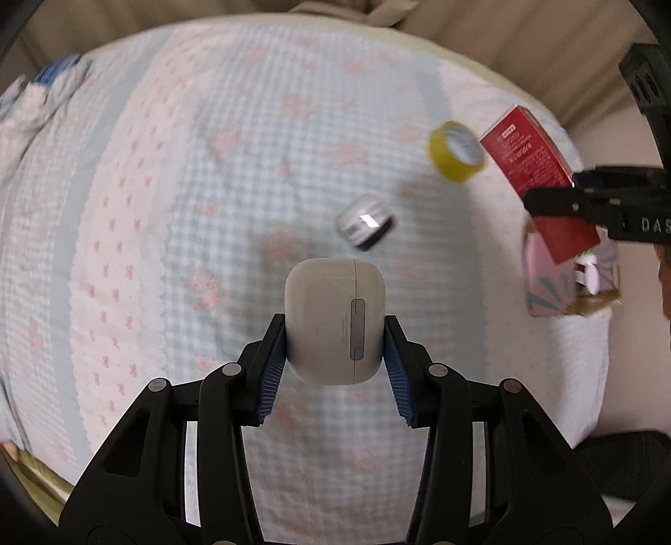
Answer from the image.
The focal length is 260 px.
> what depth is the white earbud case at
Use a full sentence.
The camera sees the white earbud case at a depth of 4 in.
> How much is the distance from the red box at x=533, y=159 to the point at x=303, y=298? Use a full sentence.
Measured in 3D, the distance from the red box at x=533, y=159 to the point at x=303, y=298 is 7 in.
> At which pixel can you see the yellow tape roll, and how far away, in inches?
x=455, y=152, 14 in
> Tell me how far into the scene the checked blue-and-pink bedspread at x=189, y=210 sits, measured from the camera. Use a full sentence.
The range from the camera to the checked blue-and-pink bedspread at x=189, y=210 is 11 in.
